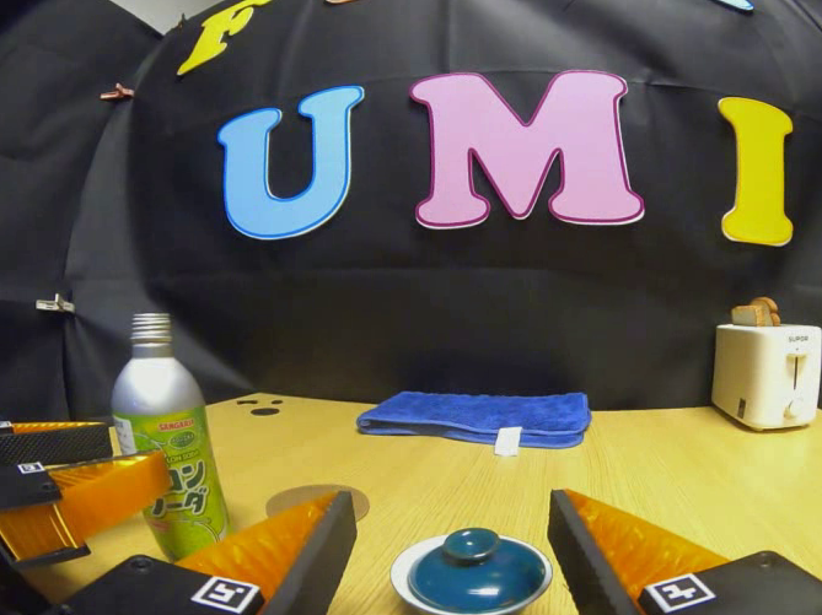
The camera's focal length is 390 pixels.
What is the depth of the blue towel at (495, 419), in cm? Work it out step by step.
Actual span: about 36.7 cm
Endpoints: (358, 418), (589, 420)
Span in the image = sqrt((589 - 358)^2 + (420 - 418)^2) = 231 px
Distance = focal length * actual span / span in the image = 390 * 36.7 / 231 = 62.0 cm
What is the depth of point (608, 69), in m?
0.517
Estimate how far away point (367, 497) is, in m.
0.362
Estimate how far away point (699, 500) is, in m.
0.296
